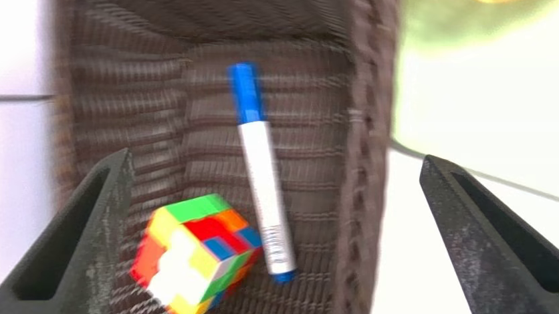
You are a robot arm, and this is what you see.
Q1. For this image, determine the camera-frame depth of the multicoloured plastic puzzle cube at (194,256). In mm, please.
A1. 264 mm

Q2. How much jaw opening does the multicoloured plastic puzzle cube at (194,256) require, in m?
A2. 0.083 m

